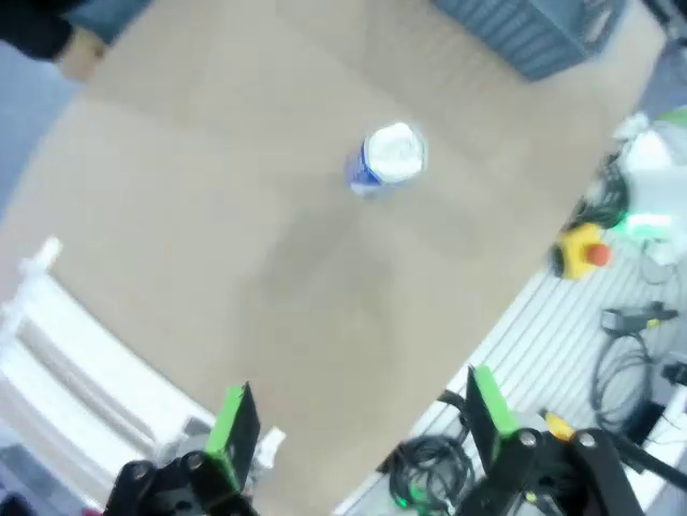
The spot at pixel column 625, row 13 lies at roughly 17.1 inches from the camera.
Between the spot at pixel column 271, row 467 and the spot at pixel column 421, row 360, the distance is 8.9 inches.
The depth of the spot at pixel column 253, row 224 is 16.1 inches.
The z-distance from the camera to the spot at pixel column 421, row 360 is 17.9 inches.
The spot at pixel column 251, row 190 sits 15.9 inches from the camera.
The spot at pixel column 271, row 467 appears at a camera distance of 17.0 inches.
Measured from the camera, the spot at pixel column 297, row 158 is 16.0 inches away.
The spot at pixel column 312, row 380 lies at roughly 17.2 inches from the camera.
